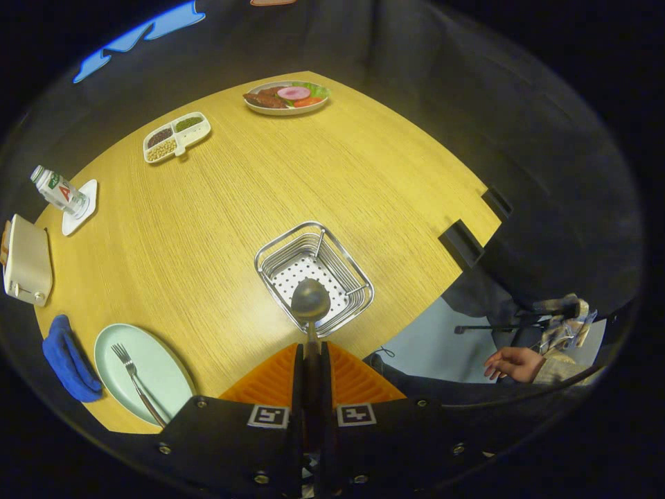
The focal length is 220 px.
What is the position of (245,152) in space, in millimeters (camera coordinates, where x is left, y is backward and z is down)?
(155, -350, -206)

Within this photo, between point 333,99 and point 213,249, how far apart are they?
517mm

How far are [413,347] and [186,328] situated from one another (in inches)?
47.78

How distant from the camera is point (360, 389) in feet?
0.275

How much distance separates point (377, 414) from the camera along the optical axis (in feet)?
0.190

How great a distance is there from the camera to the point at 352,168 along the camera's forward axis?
35.4cm

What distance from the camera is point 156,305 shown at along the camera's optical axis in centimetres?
22.6

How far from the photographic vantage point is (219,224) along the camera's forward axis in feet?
0.943

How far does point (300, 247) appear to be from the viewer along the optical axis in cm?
27.0

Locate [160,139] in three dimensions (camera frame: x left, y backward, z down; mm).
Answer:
(375, -320, -287)

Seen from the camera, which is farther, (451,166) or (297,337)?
(451,166)

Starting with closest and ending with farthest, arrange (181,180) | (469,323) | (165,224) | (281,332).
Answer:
(281,332) < (165,224) < (181,180) < (469,323)

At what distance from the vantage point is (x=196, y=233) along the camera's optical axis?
0.277 m

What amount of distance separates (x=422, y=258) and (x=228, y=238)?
0.269 m

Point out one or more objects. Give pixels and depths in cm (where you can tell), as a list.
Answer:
- holder [314,275]
- wooden table [295,180]: 33.2 cm
- spoon [309,301]
- plate [163,367]: 18.5 cm
- fork [132,374]

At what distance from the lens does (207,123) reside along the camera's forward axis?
0.356m

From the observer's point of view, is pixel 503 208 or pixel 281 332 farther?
pixel 503 208

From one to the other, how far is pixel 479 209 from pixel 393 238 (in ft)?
0.694
